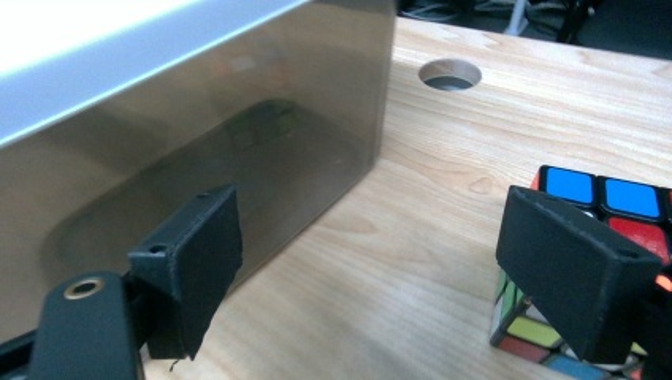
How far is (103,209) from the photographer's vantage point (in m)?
0.099

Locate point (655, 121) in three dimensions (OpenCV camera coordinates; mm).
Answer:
(206, -45, 220)

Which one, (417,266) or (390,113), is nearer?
(417,266)

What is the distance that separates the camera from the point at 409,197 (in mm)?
199

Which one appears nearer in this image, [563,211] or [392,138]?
[563,211]

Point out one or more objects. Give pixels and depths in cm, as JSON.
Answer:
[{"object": "colour cube", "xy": [606, 197], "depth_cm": 11.7}]

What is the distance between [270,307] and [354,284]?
4.2 cm

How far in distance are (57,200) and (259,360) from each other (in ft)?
0.341

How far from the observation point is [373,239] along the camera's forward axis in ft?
0.601

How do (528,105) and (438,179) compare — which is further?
(528,105)

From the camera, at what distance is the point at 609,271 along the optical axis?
0.208 feet

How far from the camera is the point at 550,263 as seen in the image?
78 millimetres

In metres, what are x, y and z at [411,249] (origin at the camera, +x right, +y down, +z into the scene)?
(0.039, 0.030, 0.177)

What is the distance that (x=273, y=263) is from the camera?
7.07 inches

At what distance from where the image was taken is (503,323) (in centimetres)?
12.8

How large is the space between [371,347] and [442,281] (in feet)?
0.152

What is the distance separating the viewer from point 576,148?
211 mm
